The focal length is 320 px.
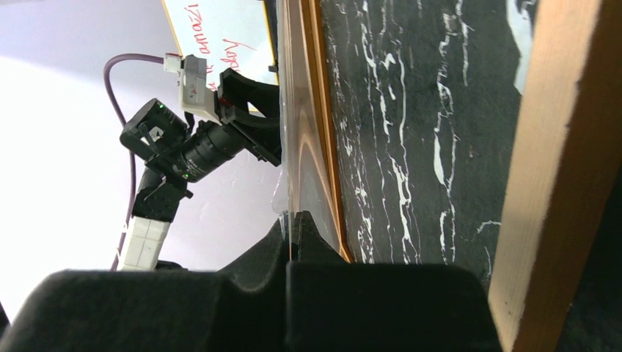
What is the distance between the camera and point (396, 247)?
0.268m

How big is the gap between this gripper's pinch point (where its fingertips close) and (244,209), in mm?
877

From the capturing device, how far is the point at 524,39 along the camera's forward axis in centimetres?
10.4

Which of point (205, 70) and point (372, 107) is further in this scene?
point (205, 70)

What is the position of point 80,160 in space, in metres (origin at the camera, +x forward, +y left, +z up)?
(0.887, 0.651, 0.052)

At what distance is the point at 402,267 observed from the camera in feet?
0.109

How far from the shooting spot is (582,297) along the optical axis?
0.333 ft

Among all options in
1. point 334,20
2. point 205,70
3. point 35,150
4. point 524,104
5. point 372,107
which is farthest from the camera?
point 35,150

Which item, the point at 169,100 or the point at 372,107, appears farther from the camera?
the point at 169,100

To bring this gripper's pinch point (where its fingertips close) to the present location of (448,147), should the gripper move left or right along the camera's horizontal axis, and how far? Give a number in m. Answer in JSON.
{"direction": "right", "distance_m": 0.077}

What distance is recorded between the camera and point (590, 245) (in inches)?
3.75

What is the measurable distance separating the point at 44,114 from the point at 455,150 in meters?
1.059

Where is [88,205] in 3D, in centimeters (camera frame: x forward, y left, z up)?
(91.9, 65.1, -7.7)

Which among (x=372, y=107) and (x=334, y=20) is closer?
(x=372, y=107)

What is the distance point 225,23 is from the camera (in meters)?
0.728

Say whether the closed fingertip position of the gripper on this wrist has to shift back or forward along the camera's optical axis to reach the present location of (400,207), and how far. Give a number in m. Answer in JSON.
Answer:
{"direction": "forward", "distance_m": 0.091}

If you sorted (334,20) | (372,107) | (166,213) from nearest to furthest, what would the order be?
1. (372,107)
2. (334,20)
3. (166,213)

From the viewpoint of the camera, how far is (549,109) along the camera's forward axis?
0.086 meters

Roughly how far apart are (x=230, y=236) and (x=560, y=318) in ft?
3.201

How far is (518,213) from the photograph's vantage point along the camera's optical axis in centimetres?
10.2

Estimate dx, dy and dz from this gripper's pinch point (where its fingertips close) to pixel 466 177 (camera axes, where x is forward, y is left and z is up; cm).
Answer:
(0.2, -8.2, 1.8)

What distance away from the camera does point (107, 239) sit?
3.121 ft

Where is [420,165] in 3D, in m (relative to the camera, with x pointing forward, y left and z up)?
(0.194, -0.067, 0.009)

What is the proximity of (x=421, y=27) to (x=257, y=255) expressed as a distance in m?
0.141

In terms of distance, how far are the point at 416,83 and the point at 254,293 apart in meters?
0.165

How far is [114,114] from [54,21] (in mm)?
253

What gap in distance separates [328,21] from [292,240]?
286 mm
